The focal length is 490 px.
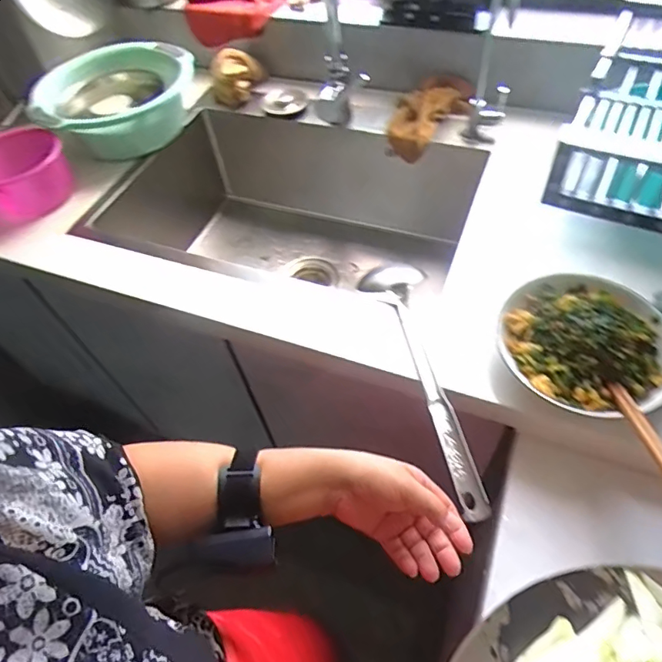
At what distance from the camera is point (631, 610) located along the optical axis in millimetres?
411

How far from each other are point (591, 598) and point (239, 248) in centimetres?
81.4

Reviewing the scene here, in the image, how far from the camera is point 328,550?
2.301m

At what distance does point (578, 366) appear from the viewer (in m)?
0.499

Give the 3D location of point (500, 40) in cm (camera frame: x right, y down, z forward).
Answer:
(24.2, -41.4, 69.8)

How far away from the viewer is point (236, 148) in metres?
0.969

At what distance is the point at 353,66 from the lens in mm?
826

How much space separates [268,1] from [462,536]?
0.932 meters

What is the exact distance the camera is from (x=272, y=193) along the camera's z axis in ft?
3.747

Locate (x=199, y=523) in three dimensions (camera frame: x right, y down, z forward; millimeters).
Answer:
(-110, 161, 410)

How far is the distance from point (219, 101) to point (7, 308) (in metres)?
0.622

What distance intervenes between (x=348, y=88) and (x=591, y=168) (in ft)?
1.396

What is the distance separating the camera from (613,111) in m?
0.638

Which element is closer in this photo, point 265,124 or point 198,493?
point 198,493

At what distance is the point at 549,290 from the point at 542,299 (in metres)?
0.017

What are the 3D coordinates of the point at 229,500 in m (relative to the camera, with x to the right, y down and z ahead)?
(-0.086, 0.143, 0.414)

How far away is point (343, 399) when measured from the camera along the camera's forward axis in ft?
2.116

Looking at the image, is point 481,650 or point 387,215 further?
point 387,215

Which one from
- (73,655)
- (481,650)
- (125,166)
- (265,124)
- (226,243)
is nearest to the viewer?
(73,655)

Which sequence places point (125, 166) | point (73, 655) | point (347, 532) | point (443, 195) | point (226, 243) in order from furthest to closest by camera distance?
point (347, 532) → point (443, 195) → point (226, 243) → point (125, 166) → point (73, 655)

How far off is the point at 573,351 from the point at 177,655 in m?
0.435

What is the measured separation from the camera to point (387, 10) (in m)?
0.857

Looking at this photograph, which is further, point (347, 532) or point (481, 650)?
point (347, 532)
